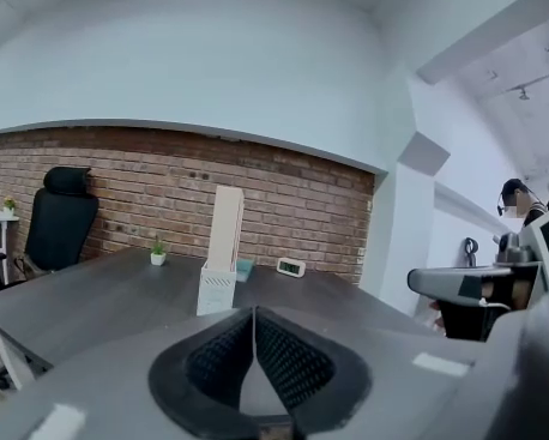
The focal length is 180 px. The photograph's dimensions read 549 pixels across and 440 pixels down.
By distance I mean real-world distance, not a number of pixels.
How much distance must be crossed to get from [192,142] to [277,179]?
0.52m

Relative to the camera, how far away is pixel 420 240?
104.0 cm

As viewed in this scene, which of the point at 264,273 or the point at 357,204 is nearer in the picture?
the point at 264,273

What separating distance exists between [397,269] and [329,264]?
0.43 metres

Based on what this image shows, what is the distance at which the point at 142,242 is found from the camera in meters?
0.84

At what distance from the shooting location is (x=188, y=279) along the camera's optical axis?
590 millimetres

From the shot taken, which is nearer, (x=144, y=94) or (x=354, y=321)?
(x=354, y=321)

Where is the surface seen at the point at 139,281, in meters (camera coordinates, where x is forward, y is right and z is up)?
(0.472, -0.429, -0.199)

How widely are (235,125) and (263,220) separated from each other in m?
0.52

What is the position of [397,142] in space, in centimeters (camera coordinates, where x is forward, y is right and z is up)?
(96.9, 76.6, 47.8)

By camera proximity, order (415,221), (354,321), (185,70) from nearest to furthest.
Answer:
(354,321) < (185,70) < (415,221)

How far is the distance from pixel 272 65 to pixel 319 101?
0.34 m

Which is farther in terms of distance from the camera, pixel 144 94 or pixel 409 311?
pixel 409 311

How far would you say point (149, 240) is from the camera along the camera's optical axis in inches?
33.33

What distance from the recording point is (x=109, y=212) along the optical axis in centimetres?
78.7

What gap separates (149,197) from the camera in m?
0.84

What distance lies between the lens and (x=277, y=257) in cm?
101.4

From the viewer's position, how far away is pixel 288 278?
32.73 inches

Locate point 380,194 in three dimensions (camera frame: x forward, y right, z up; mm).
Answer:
(1098, 692, 163)

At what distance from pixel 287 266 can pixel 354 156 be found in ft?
2.37

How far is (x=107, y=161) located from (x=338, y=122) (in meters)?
1.37

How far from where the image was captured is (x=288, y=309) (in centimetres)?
52.4

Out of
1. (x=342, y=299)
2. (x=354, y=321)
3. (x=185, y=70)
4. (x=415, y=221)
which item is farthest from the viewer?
(x=415, y=221)
